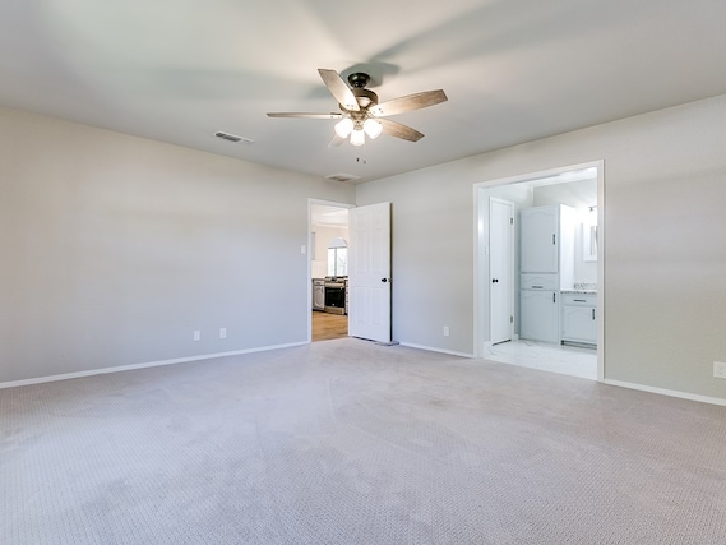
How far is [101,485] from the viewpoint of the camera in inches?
70.9

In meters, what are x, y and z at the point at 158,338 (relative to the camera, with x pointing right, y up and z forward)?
(-2.36, -0.76, 4.14)

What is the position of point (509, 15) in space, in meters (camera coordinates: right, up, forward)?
(0.82, 1.45, 2.13)

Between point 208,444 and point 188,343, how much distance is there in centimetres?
242

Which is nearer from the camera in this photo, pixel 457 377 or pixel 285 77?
pixel 285 77

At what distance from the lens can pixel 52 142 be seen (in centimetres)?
347

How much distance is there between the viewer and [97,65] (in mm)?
2534

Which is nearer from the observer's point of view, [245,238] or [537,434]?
[537,434]

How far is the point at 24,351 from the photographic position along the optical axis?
10.9 ft

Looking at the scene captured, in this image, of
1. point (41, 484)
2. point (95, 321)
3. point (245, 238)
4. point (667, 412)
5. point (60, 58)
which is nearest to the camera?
point (41, 484)

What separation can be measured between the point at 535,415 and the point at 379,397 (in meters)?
1.21

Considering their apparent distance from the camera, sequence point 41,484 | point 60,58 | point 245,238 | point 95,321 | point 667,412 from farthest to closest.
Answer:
point 245,238
point 95,321
point 667,412
point 60,58
point 41,484

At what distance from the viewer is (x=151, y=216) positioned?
161 inches

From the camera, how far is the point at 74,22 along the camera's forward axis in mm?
2089

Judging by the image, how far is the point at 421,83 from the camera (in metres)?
2.86

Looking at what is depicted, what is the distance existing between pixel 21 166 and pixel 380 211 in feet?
14.0

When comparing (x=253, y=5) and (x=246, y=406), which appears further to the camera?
(x=246, y=406)

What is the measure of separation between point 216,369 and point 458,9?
382cm

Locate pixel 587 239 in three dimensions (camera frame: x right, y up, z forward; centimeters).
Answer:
(357, 53, 609)

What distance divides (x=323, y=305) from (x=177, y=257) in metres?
5.74

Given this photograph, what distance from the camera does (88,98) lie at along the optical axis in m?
3.03

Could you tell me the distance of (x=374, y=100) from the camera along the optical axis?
2.75 m

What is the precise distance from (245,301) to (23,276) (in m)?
2.28
